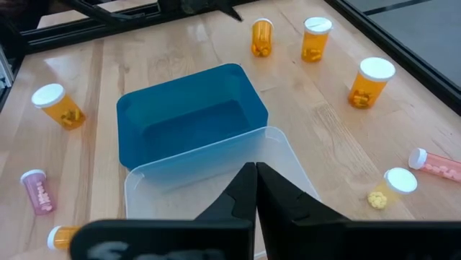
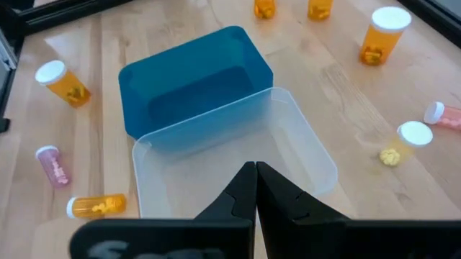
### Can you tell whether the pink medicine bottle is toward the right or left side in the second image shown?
left

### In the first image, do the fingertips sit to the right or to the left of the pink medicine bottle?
right

